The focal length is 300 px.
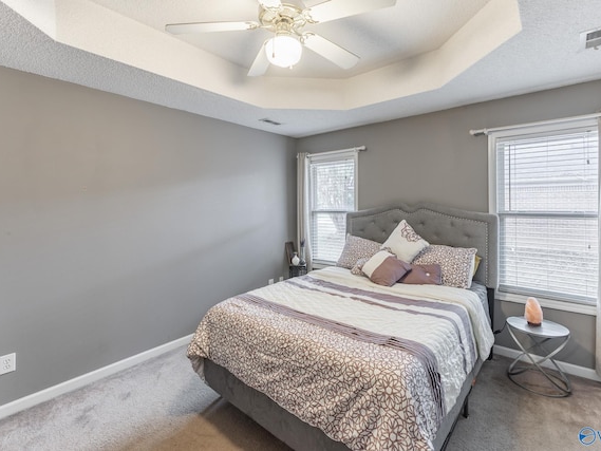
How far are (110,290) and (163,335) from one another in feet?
2.32

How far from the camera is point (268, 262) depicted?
4.14m

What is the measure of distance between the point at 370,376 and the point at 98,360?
8.04 feet

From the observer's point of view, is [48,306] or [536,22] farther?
[48,306]

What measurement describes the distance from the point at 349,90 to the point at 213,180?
5.80 feet

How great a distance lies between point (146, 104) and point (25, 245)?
1.55 metres

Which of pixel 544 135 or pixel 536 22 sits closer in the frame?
pixel 536 22

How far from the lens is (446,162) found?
124 inches

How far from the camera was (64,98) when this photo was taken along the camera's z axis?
7.92 feet

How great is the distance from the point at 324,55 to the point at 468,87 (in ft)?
4.56

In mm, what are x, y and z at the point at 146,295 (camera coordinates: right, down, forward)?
(-1474, 668, 2917)

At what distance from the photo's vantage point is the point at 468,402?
218 cm

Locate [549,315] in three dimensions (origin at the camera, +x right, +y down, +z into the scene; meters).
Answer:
(2.20, 0.79, 2.61)

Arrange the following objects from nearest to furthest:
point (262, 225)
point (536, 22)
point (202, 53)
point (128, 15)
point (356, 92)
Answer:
point (536, 22) → point (128, 15) → point (202, 53) → point (356, 92) → point (262, 225)

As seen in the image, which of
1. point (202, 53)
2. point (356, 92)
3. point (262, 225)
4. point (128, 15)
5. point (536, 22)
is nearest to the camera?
point (536, 22)

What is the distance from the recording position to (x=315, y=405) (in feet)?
4.87

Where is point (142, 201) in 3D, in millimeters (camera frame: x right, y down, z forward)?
(-1493, -230, 2877)

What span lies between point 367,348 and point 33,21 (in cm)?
252

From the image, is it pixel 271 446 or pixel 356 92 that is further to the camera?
pixel 356 92

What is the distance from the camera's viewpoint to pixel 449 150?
3127mm

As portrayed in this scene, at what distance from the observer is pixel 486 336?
7.30 ft

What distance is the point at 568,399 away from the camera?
2175mm

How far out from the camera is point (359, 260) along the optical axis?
3.20m
